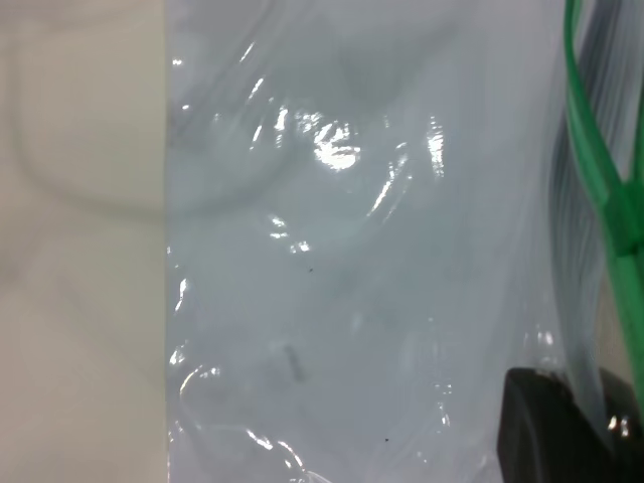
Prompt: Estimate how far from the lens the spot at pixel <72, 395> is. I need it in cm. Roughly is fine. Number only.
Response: 27

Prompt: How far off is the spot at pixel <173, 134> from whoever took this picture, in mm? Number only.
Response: 275

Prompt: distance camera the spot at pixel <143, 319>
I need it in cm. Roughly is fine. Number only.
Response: 26

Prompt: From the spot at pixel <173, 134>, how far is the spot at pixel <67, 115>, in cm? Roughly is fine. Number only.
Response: 7

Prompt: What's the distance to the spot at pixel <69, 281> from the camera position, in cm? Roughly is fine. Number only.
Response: 28

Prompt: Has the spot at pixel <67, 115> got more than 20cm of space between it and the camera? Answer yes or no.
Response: Yes

